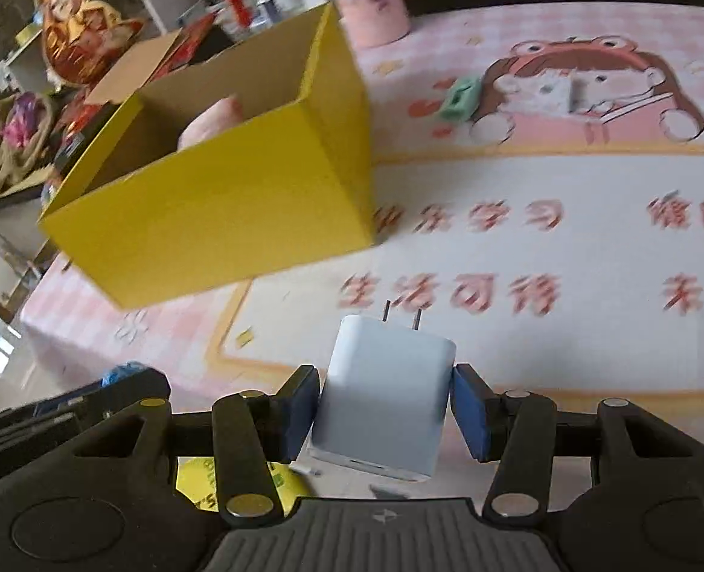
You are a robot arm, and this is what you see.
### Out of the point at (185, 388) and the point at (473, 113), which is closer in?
point at (185, 388)

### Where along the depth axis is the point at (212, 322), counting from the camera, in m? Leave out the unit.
0.328

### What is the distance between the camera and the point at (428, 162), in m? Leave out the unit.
0.354

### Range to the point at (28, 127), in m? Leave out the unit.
0.922

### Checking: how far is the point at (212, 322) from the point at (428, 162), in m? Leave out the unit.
0.212

